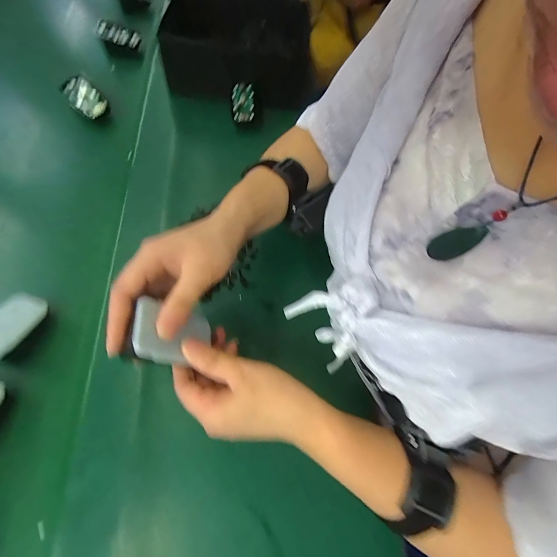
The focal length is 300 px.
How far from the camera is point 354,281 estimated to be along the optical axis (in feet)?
0.70

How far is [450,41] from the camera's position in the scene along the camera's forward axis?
179 mm

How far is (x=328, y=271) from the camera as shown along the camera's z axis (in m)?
0.38

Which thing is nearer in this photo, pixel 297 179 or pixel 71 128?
pixel 297 179

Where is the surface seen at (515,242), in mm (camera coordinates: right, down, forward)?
(121, -18, 154)

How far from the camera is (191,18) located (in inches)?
18.30

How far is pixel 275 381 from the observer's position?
0.23 m

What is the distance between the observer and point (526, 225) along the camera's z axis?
0.15 meters

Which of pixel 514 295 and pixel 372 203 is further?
pixel 372 203

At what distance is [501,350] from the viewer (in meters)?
0.15

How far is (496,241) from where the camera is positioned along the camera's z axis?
162 mm

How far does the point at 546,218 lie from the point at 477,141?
0.181 feet

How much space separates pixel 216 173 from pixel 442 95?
1.389 ft

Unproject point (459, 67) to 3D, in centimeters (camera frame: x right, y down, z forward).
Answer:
(10.5, -12.2, 17.5)

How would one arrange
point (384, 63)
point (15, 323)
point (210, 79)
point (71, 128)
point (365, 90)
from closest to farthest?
point (384, 63) < point (365, 90) < point (15, 323) < point (210, 79) < point (71, 128)

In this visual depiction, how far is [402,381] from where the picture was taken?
19.6 centimetres

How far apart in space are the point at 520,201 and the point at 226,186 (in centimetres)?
48.5

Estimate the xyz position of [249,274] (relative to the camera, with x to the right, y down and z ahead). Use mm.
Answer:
(-36, -5, 375)

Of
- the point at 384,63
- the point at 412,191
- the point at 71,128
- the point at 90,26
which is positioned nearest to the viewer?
the point at 412,191

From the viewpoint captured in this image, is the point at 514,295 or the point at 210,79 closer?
the point at 514,295

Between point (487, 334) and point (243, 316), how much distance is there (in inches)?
10.33

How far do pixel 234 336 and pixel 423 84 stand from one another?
301 millimetres

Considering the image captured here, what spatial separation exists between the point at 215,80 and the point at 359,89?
0.32m
